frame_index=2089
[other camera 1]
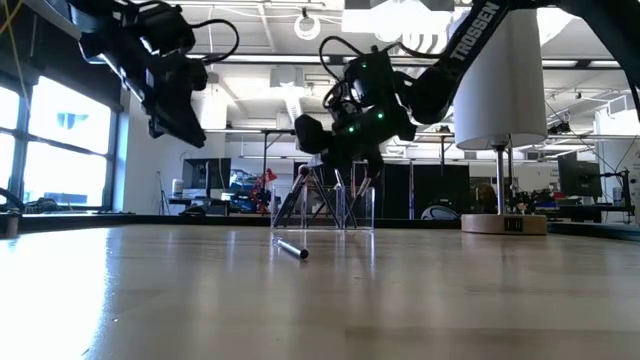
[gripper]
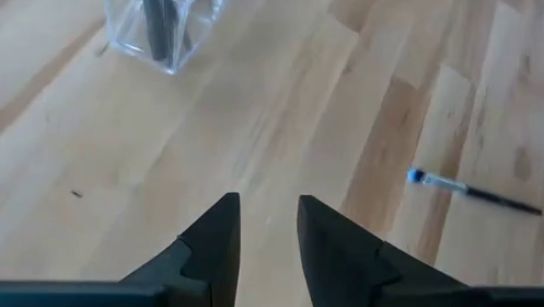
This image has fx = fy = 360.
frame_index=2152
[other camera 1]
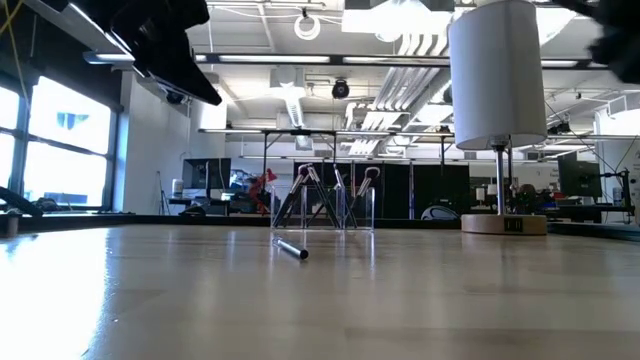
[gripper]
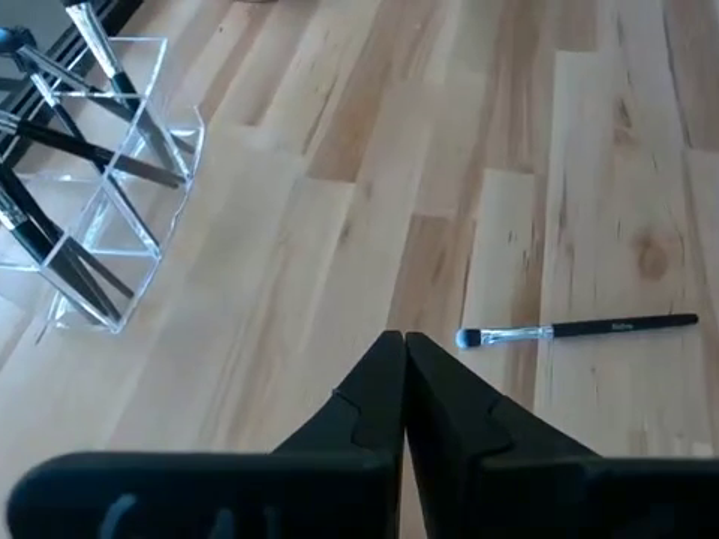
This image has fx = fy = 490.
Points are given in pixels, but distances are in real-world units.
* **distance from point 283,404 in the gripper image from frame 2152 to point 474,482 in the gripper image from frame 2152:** 22.0 cm
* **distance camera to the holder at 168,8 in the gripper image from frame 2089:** 22.3 cm
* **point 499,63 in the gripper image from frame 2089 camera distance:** 39.1 cm
